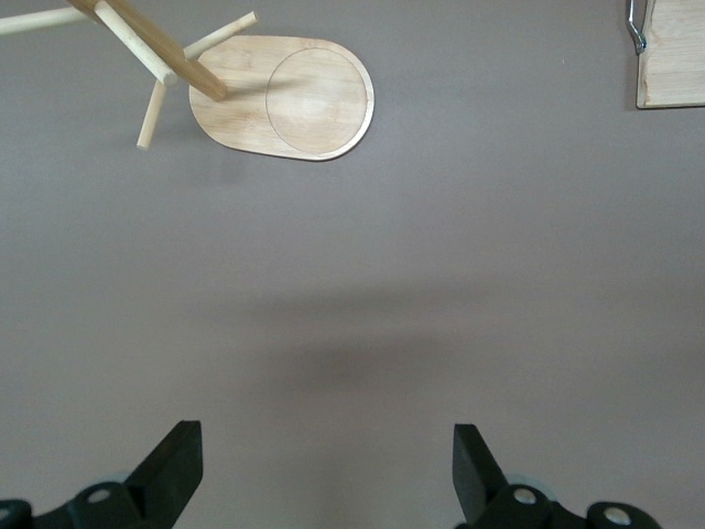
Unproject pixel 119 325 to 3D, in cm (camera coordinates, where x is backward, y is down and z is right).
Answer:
(-55.6, 7.4, -31.0)

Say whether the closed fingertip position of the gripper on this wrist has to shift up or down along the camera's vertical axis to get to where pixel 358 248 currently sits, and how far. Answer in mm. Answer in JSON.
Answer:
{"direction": "up", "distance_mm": 88}

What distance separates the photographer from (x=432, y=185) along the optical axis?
1.714 feet

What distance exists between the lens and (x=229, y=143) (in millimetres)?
513

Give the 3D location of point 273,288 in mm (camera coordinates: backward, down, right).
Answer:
(-545, 24, -105)

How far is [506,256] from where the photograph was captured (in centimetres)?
53.4

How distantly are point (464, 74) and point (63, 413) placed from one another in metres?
0.68

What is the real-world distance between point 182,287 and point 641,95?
1.977ft

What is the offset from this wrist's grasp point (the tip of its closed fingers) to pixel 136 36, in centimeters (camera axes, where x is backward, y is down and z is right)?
(-9.1, -20.3, -12.3)

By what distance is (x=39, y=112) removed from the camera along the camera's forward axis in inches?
20.29

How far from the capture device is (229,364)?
0.56 m

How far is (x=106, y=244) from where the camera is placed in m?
0.54

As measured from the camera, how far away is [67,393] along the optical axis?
573mm

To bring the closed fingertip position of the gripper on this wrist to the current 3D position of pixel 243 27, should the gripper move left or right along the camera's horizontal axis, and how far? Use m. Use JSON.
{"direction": "left", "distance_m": 0.087}

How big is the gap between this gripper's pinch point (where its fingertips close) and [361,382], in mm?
409

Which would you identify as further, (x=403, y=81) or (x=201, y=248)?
(x=201, y=248)

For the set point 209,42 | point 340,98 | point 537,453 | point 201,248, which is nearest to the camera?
point 209,42

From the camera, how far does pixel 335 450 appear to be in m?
0.58

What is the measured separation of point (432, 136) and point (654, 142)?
269 mm

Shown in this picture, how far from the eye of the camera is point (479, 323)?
549 millimetres

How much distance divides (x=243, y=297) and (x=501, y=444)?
1.304ft

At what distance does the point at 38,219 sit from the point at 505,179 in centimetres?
58.7

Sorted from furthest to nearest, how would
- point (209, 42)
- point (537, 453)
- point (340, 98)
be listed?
point (537, 453), point (340, 98), point (209, 42)

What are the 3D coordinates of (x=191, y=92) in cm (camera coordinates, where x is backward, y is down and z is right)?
(-50.4, -21.1, -19.6)

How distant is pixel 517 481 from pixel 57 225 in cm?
69.3

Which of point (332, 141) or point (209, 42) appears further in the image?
point (332, 141)

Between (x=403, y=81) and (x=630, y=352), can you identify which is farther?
(x=630, y=352)
